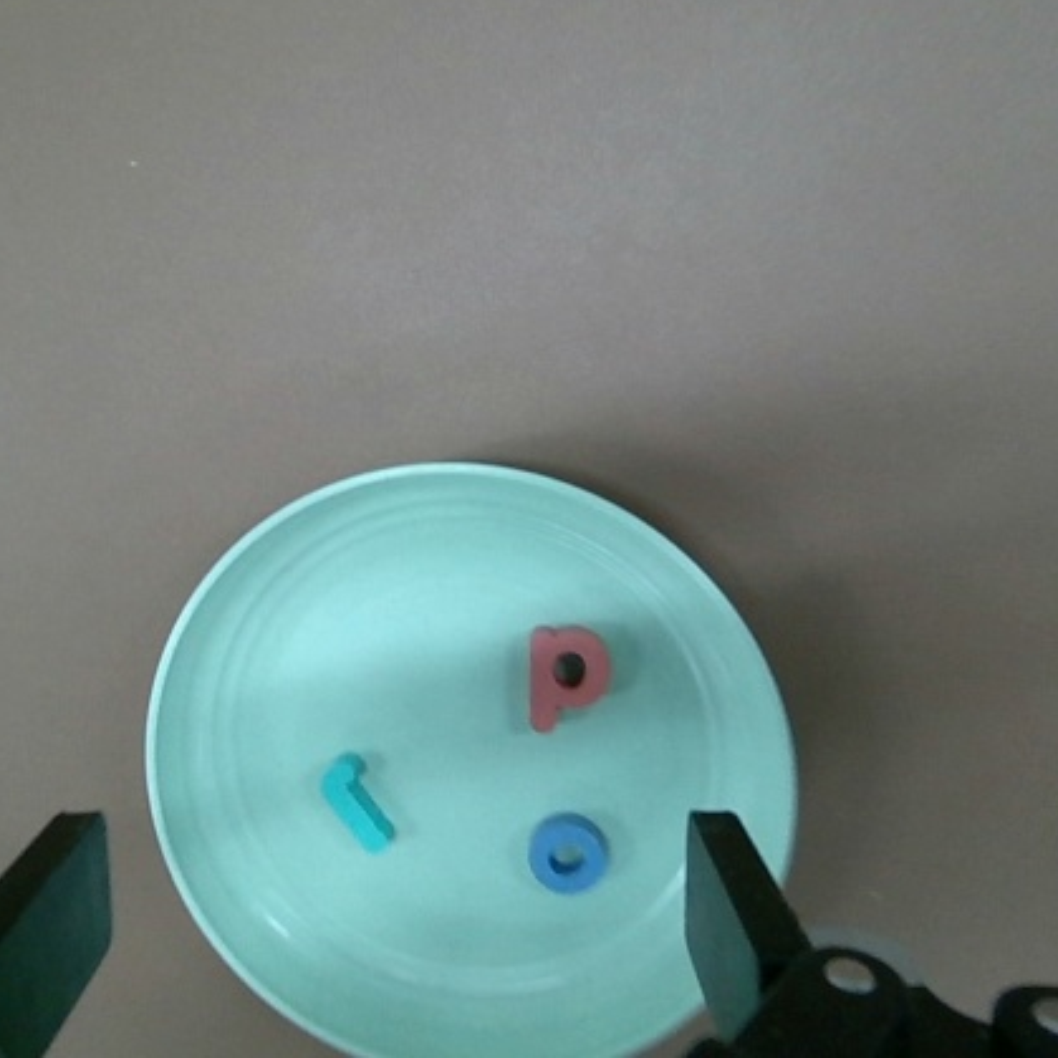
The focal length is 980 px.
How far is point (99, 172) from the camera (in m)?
0.307
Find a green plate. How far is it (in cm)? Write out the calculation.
Position in the image: (253, 680)
Opposite edges: (147, 761), (794, 761)
Size in the image = 794 - 147 = 647 px
Actual size ≈ 19.4 cm
Depth = focal length × actual size / size in the image = 980 × 19.4 / 647 = 29.4 cm
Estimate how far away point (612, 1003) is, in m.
0.302
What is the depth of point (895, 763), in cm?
29.9
